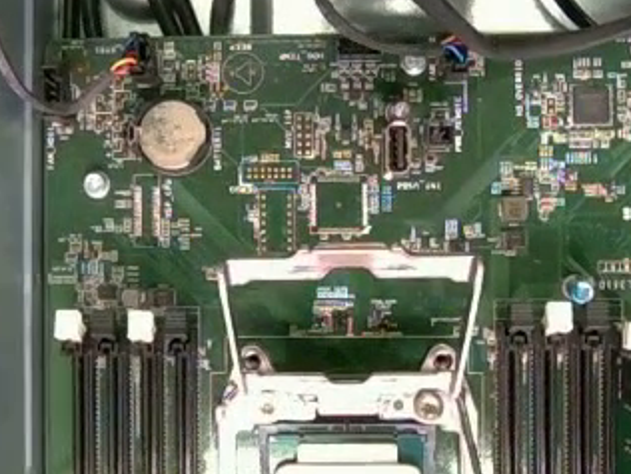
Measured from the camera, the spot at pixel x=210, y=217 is 23.5 cm away.
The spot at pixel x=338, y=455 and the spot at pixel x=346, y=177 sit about 8.0 cm from each other.
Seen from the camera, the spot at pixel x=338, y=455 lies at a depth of 22.7 cm.
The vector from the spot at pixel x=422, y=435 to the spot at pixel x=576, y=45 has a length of 11.9 cm.
